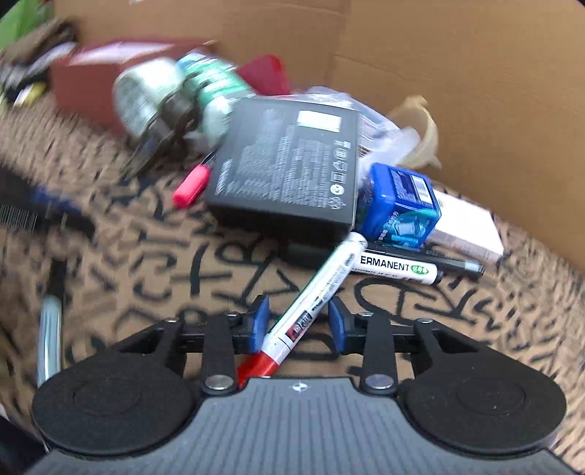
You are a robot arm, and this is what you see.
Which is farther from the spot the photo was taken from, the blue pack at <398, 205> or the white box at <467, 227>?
I think the white box.
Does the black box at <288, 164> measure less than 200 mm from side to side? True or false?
true
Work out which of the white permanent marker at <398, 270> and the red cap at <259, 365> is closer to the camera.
The red cap is nearer the lens.
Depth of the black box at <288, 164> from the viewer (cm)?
The depth is 18.1 cm.
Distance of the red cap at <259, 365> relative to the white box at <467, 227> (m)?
Estimated: 0.248 m.
